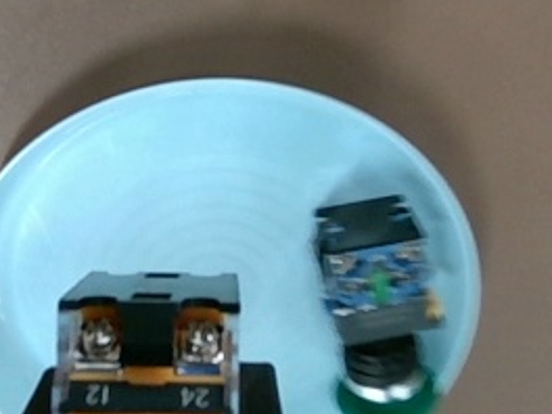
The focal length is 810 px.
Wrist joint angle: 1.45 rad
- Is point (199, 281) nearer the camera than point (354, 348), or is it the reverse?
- point (199, 281)
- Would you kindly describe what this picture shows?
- Two dark electrical components with screw terminals are seen with a pale blue round plate on a brownish surface.
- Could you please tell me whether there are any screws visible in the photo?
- Yes, there are.
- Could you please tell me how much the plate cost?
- Sorry, the photo can't show that.
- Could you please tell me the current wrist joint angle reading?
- It is 1.45 rad.
